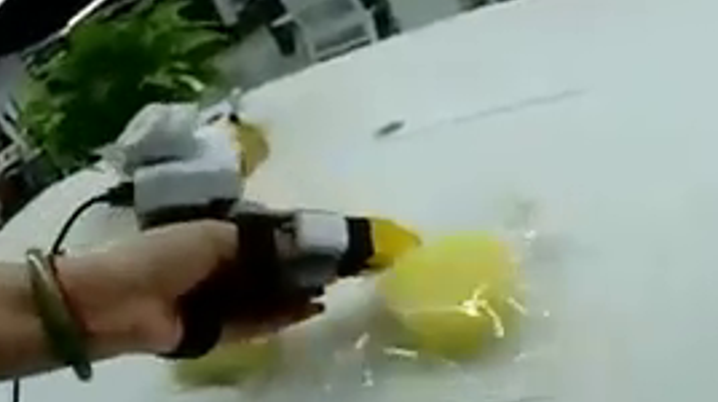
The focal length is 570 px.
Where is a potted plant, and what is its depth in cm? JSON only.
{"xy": [143, 57], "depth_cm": 82.5}
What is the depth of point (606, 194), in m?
0.379
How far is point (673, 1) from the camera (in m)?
0.667
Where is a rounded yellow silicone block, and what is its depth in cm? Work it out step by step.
Pixel: (451, 293)
Endpoints: (404, 326), (512, 257)
Size in pixels = √((512 - 404)² + (326 - 257)²) = 128 px
Real size ≈ 7.4 cm
Depth = focal length · real size / size in pixels = 570 · 7.4 / 128 = 33.0 cm
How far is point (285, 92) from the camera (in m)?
1.202
